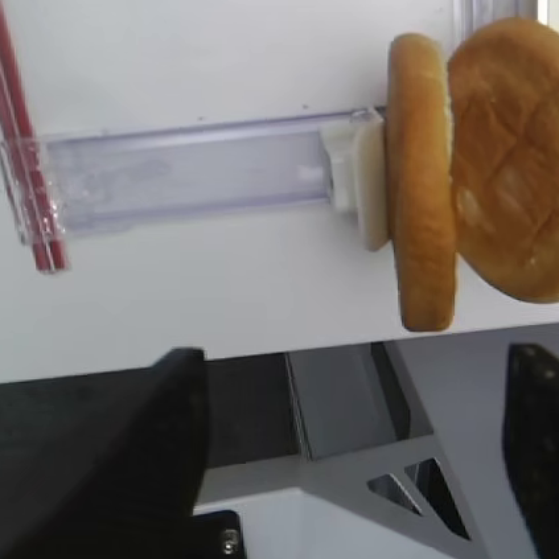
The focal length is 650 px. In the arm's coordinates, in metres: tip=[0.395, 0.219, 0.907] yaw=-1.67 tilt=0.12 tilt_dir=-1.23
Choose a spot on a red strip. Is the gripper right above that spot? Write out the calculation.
Red strip: pixel (44, 253)
Going straight down, the gripper lands at: (313, 202)
Gap right in the image ≈ -0.103 m
Gap up in the image ≈ -0.017 m
Image right, in the arm's axes = (cos(yaw), sin(yaw)) = (cos(-1.67), sin(-1.67)) = (-0.099, -0.995)
Image up, in the arm's axes = (-sin(yaw), cos(yaw)) = (0.995, -0.099)
Move = gap right * image right + gap up * image up = -0.103 * (-0.099, -0.995) + (-0.017) * (0.995, -0.099) = (-0.007, 0.104) m
Target = tip + move = (0.395, 0.219) + (-0.007, 0.104) = (0.388, 0.323) m
Distance to move = sqrt((-0.007)^2 + 0.104^2) = 0.104 m
Lined up (within 0.02 m)? 0.104 >= 0.02, so no
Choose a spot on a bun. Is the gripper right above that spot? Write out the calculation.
Bun: pixel (550, 157)
Going straight down, the gripper lands at: (313, 202)
Gap right in the image ≈ 0.063 m
Gap up in the image ≈ 0.029 m
Image right, in the arm's axes = (cos(yaw), sin(yaw)) = (cos(-1.67), sin(-1.67)) = (-0.099, -0.995)
Image up, in the arm's axes = (-sin(yaw), cos(yaw)) = (0.995, -0.099)
Move = gap right * image right + gap up * image up = 0.063 * (-0.099, -0.995) + 0.029 * (0.995, -0.099) = (0.023, -0.066) m
Target = tip + move = (0.395, 0.219) + (0.023, -0.066) = (0.418, 0.153) m
Distance to move = sqrt(0.023^2 + (-0.066)^2) = 0.070 m
Lined up (within 0.02 m)? 0.070 >= 0.02, so no
